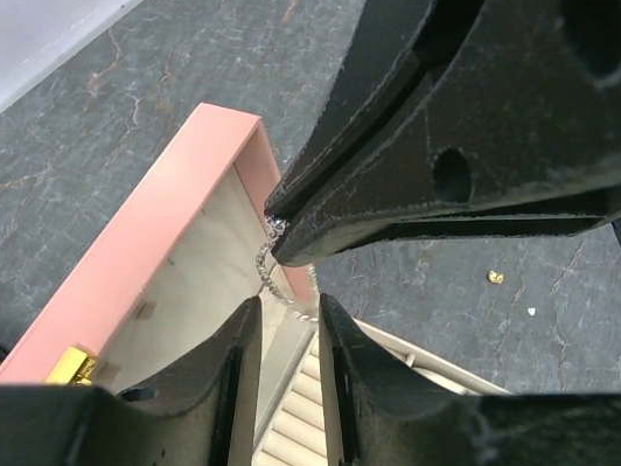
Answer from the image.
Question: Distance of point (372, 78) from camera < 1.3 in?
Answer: no

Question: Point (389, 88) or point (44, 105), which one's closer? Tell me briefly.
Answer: Point (389, 88).

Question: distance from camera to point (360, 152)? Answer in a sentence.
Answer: Its depth is about 3.4 in.

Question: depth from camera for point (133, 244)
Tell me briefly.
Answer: Estimated at 5.8 in.

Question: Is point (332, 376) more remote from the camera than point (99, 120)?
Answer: no

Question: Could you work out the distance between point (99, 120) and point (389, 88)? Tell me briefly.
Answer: roughly 18.8 in

